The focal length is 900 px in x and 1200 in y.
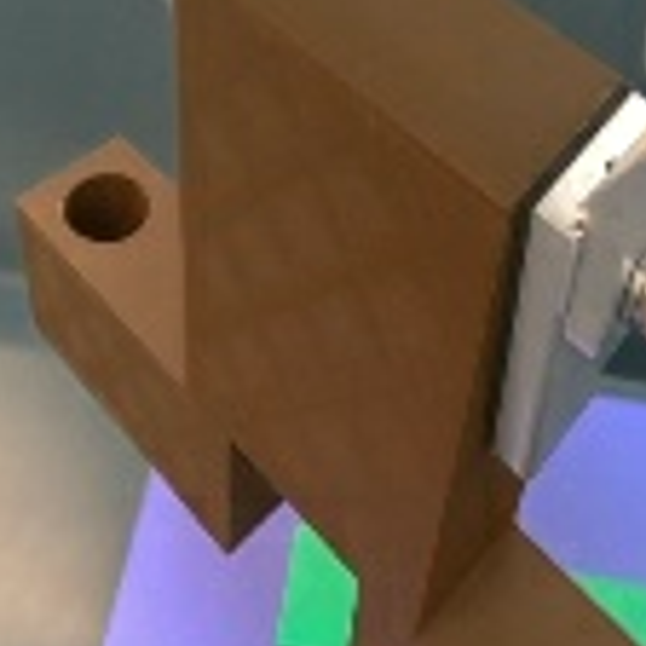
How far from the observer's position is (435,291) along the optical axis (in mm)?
117

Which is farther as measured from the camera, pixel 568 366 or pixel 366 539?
pixel 366 539

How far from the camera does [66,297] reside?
0.206 metres

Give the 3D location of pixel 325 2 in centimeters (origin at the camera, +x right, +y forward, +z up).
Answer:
(0.0, 12.5, 3.2)

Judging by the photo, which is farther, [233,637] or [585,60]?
[233,637]

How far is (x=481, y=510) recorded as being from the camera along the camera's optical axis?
0.476 feet

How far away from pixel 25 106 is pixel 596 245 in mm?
370

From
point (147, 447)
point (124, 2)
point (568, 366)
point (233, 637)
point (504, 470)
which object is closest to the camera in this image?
point (568, 366)

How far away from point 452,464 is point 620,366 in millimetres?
322

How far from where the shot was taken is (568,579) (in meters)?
0.161

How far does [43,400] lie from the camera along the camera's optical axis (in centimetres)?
42.0

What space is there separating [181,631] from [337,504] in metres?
0.160

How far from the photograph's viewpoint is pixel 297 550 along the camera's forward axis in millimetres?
248

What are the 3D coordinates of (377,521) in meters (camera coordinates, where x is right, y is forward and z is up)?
(0.009, 0.145, -0.025)

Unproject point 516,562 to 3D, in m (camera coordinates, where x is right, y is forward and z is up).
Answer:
(0.035, 0.162, -0.033)

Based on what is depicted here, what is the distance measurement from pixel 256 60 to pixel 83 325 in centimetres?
9.4

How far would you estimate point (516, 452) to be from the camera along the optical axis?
0.126 m

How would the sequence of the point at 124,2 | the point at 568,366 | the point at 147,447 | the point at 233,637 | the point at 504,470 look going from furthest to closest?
the point at 124,2
the point at 233,637
the point at 147,447
the point at 504,470
the point at 568,366

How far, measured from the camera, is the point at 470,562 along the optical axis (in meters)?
0.156

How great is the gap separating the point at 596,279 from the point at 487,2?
38mm

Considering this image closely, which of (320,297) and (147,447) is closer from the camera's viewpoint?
(320,297)

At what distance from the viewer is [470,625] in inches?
6.05

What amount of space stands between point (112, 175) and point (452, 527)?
0.379 feet
